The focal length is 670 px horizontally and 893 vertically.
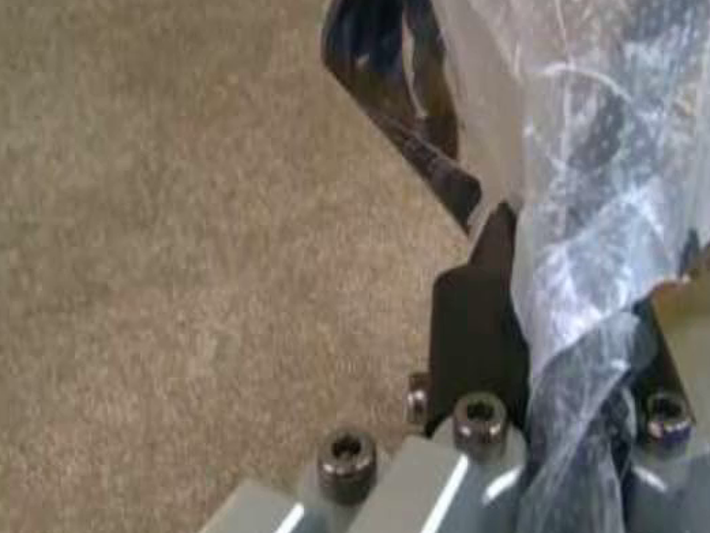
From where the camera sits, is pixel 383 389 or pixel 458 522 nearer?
pixel 458 522

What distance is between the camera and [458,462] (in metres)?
0.090

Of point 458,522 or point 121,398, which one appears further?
point 121,398

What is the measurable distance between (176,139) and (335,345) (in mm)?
158

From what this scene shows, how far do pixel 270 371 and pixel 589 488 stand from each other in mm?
298

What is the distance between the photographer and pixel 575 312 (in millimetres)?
99

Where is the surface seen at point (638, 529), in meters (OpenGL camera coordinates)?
(0.043, -0.030, -0.097)

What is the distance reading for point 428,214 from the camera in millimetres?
441

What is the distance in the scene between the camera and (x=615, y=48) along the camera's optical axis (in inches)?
3.79

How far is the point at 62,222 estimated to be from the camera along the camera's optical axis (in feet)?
1.399

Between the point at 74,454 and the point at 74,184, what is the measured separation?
0.139m

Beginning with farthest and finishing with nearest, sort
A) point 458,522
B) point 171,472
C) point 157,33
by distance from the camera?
point 157,33
point 171,472
point 458,522

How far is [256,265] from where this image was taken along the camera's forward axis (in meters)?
0.416

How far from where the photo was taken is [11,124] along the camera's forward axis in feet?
1.516

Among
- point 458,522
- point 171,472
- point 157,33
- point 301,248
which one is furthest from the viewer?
point 157,33

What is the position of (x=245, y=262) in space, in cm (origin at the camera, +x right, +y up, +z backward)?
(-6.3, 0.2, -41.7)

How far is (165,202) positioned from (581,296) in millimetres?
370

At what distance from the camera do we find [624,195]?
0.325 feet

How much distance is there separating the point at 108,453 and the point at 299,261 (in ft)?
0.425

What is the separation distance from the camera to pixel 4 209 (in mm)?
430

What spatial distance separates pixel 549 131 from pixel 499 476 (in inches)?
1.60

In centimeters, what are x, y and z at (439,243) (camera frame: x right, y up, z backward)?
(5.6, 1.1, -43.0)

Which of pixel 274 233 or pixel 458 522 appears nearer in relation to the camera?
pixel 458 522
